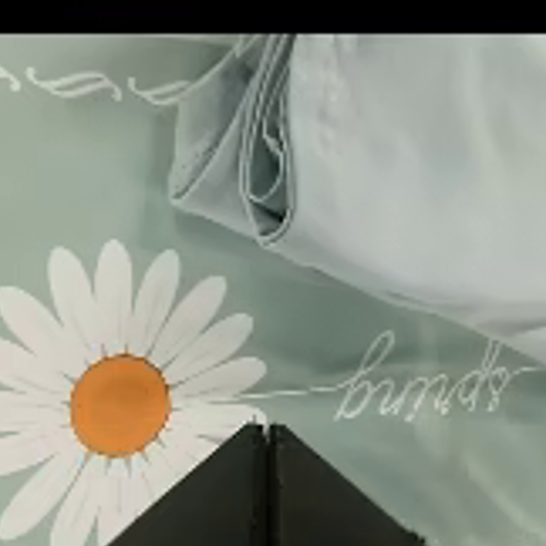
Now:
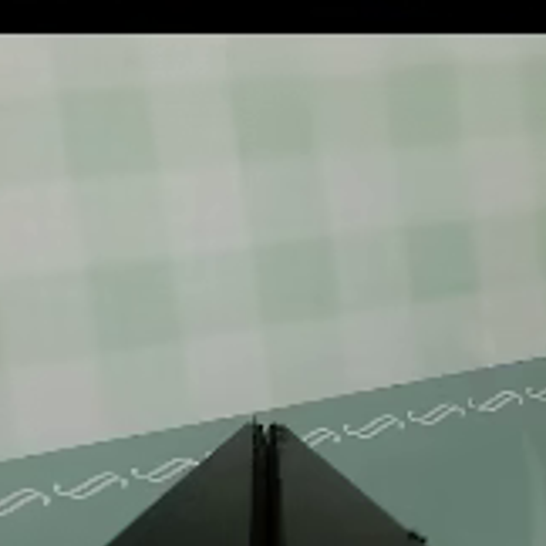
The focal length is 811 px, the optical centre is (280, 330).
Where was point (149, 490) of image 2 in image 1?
[148, 111]
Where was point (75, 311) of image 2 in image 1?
out of view
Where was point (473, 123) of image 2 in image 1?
out of view
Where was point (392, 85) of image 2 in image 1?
out of view
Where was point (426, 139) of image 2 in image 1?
out of view
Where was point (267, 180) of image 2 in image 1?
out of view
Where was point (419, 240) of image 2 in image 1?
out of view
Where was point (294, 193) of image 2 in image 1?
out of view
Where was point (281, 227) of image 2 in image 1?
out of view
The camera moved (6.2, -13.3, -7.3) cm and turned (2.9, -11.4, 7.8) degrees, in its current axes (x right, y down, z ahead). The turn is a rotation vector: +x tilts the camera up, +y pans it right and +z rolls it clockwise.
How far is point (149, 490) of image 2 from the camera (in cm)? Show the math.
In image 1: (148, 111)
Lens distortion: small
Without the rotation = (148, 111) rotated by (-2.9, 11.4, -7.8) degrees = (286, 166)
Parallax in y = 166 - 490 = -324 px
Pixels from centre = 166 - 330 = -164 px
Depth = (focal length × move down - pixels from centre × move ahead) / parallax = (811 × (-13.3) - (-164) × (-7.3)) / (-324) = (-10786.3 - 1197.2) / (-324) = -11983.5 / (-324) = 37.0 cm
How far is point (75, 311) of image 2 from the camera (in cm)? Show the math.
In image 1: out of view, so can't triangulate
Depth by eye ≈ 35.8 cm
